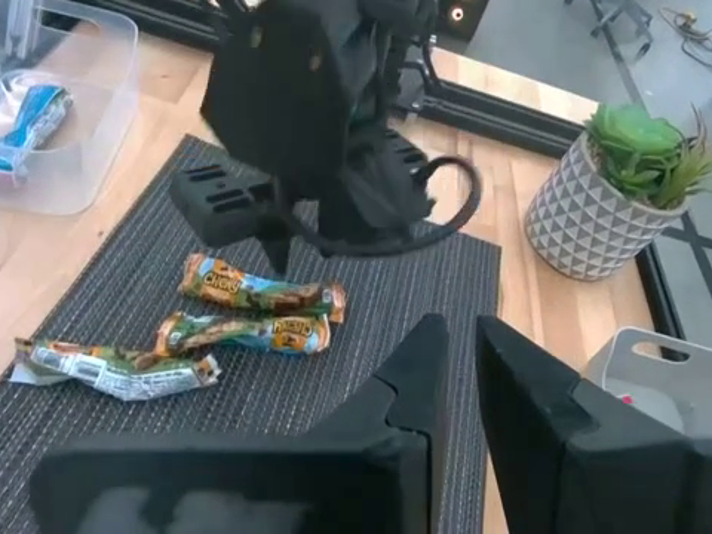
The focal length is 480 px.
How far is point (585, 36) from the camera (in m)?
3.230
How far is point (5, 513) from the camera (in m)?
0.287
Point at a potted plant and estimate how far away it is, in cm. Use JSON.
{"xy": [628, 175], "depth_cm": 46.1}
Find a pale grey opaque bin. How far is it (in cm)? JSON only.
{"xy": [694, 393], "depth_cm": 46.3}
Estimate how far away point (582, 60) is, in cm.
300.7
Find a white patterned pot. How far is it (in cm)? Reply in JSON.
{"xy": [589, 229], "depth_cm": 49.2}
